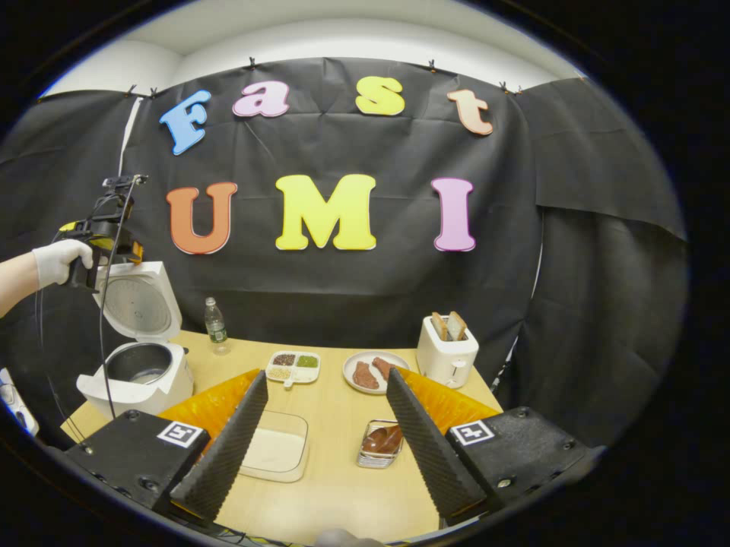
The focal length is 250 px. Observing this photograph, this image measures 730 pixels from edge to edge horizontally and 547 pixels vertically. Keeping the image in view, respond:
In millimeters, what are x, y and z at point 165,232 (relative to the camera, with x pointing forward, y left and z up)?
(657, 708, 176)

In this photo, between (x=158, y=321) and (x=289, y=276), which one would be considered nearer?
(x=158, y=321)

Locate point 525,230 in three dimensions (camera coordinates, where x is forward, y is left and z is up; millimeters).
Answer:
(904, -727, 214)

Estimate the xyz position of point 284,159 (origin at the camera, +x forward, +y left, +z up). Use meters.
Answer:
(0.761, 0.274, 0.469)

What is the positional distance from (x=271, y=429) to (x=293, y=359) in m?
0.305

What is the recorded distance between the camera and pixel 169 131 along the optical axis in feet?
1.810

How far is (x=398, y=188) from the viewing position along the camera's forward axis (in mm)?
845

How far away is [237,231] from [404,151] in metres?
0.703

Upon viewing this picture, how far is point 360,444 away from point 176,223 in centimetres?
95.5

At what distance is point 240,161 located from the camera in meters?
0.706

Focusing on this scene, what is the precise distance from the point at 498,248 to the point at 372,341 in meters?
0.676

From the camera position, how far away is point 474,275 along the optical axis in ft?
3.029

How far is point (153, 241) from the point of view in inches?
25.23

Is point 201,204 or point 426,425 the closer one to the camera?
point 426,425

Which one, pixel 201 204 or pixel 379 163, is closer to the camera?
pixel 201 204

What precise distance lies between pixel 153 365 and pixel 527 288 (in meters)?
1.415

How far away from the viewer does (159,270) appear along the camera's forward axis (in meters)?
0.395

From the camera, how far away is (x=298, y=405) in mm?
518

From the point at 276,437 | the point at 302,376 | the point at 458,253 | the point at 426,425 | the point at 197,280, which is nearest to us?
the point at 426,425

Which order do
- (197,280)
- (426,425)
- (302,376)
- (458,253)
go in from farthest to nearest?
(458,253), (197,280), (302,376), (426,425)

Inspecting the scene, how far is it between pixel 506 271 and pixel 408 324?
49.6cm

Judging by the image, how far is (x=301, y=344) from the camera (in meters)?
0.902

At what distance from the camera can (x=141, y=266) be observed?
14.88 inches
